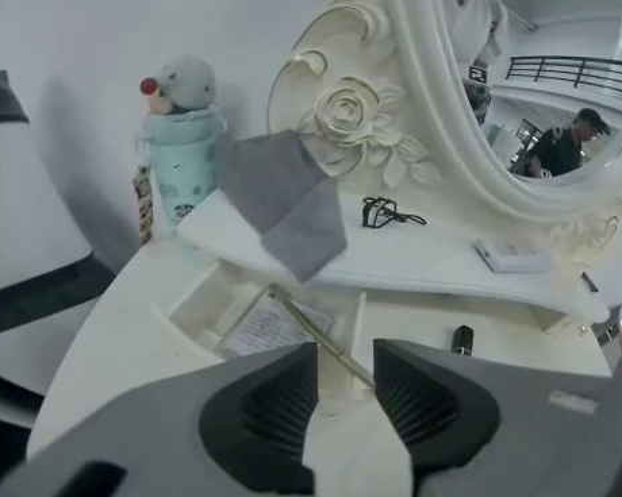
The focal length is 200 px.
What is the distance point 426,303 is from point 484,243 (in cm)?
11.5

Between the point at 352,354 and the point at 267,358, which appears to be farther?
the point at 352,354

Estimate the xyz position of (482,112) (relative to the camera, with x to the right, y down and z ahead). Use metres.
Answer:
(0.201, -0.167, 0.167)

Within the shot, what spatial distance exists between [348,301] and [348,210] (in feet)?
0.33

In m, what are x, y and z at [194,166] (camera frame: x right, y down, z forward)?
(-0.128, -0.087, 0.201)

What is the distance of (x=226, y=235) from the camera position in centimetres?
17.5

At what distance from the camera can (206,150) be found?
0.663 ft

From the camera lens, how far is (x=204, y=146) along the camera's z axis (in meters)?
0.20

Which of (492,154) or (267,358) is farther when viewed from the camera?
(492,154)

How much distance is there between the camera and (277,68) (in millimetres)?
170

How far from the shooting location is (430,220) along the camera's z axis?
24.0cm

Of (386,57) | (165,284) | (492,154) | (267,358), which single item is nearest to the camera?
(267,358)

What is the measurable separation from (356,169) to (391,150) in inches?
1.82

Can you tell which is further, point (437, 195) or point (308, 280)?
point (437, 195)

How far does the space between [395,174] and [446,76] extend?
12.1 centimetres

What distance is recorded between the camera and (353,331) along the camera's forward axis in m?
0.16

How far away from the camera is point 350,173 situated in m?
0.23

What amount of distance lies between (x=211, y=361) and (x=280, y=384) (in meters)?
0.07

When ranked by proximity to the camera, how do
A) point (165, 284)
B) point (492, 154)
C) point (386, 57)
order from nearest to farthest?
point (386, 57) → point (492, 154) → point (165, 284)

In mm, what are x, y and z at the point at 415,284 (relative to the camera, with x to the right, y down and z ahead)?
(93, 33, 166)

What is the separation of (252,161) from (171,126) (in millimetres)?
88

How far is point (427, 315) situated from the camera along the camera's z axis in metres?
0.24

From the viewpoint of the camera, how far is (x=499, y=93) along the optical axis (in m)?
0.15
